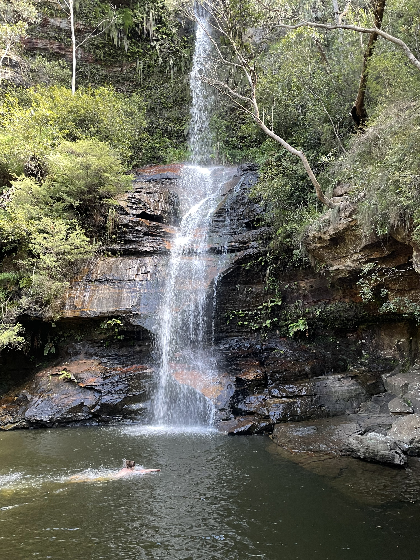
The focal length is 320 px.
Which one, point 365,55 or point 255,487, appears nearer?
point 255,487

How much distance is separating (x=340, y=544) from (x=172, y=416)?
6181 mm

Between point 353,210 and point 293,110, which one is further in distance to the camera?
point 293,110

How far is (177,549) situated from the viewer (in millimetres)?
3881

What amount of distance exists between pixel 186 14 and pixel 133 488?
15864 millimetres

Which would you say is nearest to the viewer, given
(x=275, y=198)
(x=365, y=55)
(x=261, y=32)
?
(x=365, y=55)

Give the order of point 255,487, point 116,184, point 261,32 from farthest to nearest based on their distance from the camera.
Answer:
point 261,32 > point 116,184 > point 255,487

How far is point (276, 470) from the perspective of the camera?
5.84 m

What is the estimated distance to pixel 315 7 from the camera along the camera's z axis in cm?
1633

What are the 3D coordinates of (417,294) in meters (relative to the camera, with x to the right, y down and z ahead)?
(5.49, 0.38, 8.51)

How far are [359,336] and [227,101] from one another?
17.2m

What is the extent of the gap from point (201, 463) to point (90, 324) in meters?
6.67

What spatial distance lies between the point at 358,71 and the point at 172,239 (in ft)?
28.6

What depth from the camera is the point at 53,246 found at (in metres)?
10.9

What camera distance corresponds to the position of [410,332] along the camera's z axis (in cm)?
961

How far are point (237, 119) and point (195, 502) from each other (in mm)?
21158

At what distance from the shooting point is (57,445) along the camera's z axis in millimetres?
7574

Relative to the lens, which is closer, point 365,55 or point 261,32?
point 365,55

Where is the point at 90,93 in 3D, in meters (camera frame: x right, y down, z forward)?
(-6.38, -9.92, 17.12)

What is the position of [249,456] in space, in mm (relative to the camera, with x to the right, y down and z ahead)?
(803, 3579, 6547)

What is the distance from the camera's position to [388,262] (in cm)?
831

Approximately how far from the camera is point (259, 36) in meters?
21.4

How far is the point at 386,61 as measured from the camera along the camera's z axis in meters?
9.03
